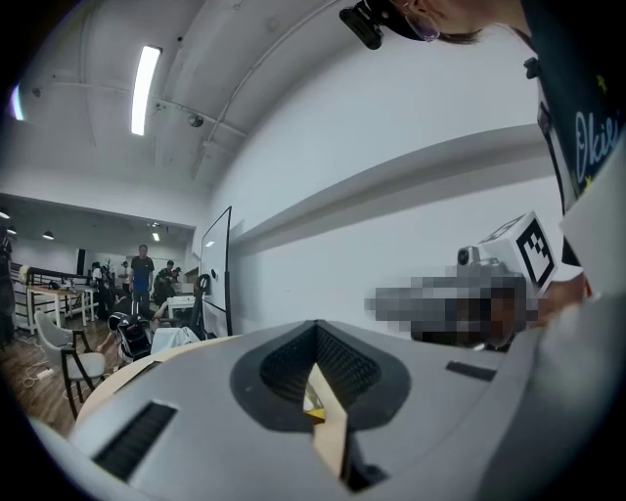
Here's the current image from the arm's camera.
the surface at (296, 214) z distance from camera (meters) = 0.94
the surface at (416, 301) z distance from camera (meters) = 0.09
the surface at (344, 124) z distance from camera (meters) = 0.64
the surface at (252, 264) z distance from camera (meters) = 1.36
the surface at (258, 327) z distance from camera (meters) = 1.22
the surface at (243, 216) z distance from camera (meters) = 1.26
